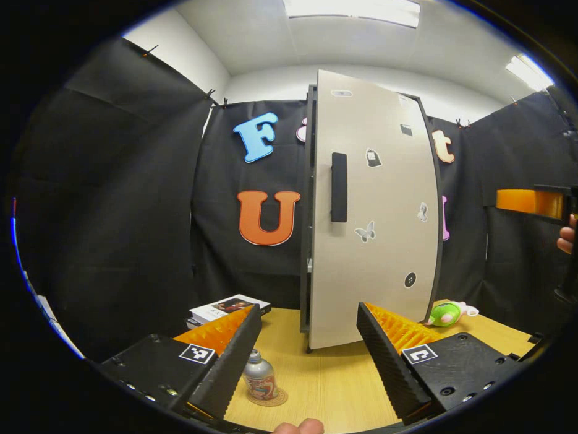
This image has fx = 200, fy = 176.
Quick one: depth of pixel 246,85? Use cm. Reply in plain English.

I'd say 135.5cm.

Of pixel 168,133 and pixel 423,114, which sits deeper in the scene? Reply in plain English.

pixel 168,133

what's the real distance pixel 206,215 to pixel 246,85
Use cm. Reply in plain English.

approx 136.9cm

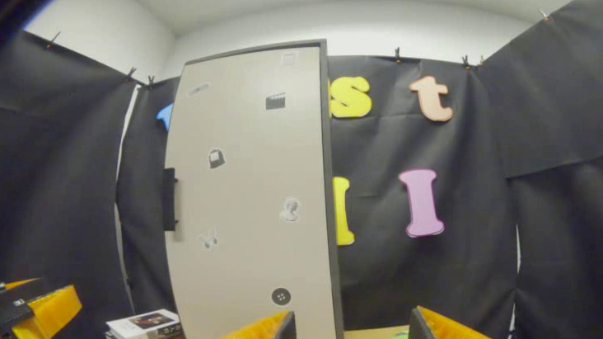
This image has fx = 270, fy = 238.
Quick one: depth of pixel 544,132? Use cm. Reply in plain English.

I'd say 68.9cm.

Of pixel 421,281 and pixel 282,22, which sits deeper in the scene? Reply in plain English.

pixel 282,22

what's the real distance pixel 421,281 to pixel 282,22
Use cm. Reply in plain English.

approx 211.1cm

